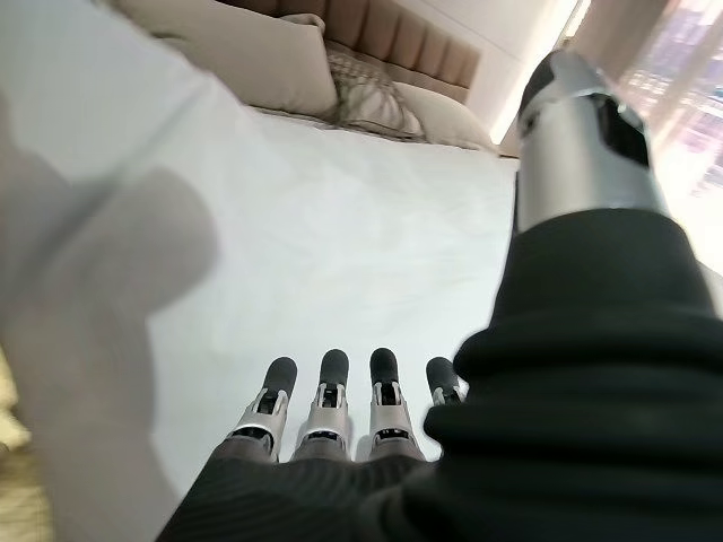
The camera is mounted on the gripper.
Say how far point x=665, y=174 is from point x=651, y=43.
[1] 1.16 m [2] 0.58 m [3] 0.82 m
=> [3] 0.82 m
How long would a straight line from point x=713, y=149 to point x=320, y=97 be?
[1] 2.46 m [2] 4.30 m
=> [1] 2.46 m
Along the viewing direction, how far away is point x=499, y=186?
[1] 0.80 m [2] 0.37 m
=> [1] 0.80 m
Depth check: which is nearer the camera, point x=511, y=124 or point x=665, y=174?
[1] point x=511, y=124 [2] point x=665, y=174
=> [2] point x=665, y=174
